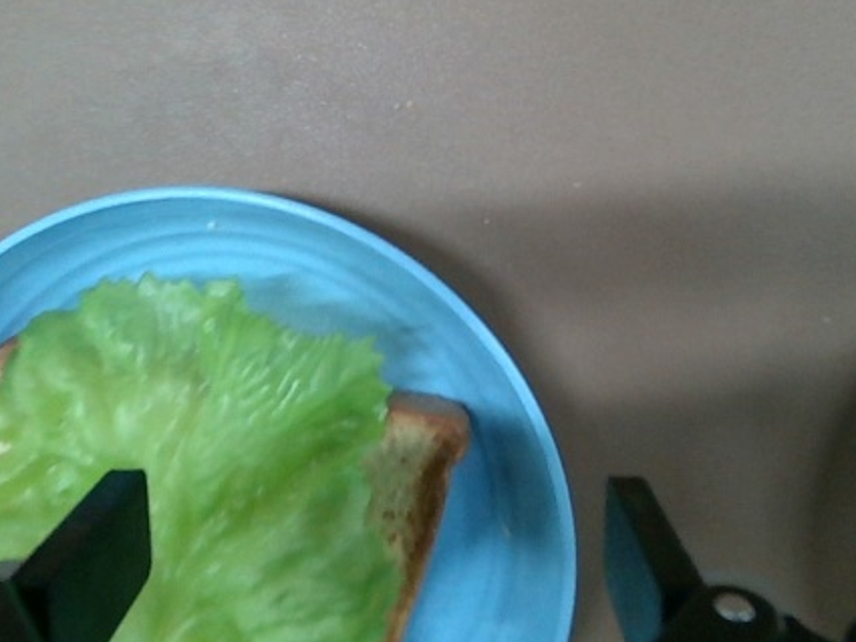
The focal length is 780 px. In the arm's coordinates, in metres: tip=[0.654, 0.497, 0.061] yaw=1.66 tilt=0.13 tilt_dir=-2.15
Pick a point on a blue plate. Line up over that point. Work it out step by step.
Blue plate: pixel (496, 604)
Going straight down, the gripper lands at: (414, 417)
Error right in the image ≈ 0.022 m
Error up in the image ≈ -0.064 m
Image right, in the arm's axes = (cos(yaw), sin(yaw)) = (cos(1.66), sin(1.66)) = (-0.089, 0.996)
Image up, in the arm's axes = (-sin(yaw), cos(yaw)) = (-0.996, -0.089)
Move = error right × image right + error up × image up = 0.022 × (-0.089, 0.996) + (-0.064) × (-0.996, -0.089) = (0.062, 0.028) m
Target = tip + move = (0.654, 0.497) + (0.062, 0.028) = (0.716, 0.525) m
Distance to move = √(0.062² + 0.028²) = 0.068 m
Lined up already (within 0.02 m)? 0.068 ≥ 0.02, so no
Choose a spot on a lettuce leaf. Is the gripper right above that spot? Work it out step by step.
Lettuce leaf: pixel (250, 417)
Going straight down, the gripper lands at: (414, 417)
Error right in the image ≈ -0.042 m
Error up in the image ≈ 0.004 m
Image right, in the arm's axes = (cos(yaw), sin(yaw)) = (cos(1.66), sin(1.66)) = (-0.089, 0.996)
Image up, in the arm's axes = (-sin(yaw), cos(yaw)) = (-0.996, -0.089)
Move = error right × image right + error up × image up = -0.042 × (-0.089, 0.996) + 0.004 × (-0.996, -0.089) = (0.000, -0.042) m
Target = tip + move = (0.654, 0.497) + (0.000, -0.042) = (0.654, 0.455) m
Distance to move = √(0.000² + (-0.042)²) = 0.042 m
Lined up (within 0.02 m)? 0.042 ≥ 0.02, so no
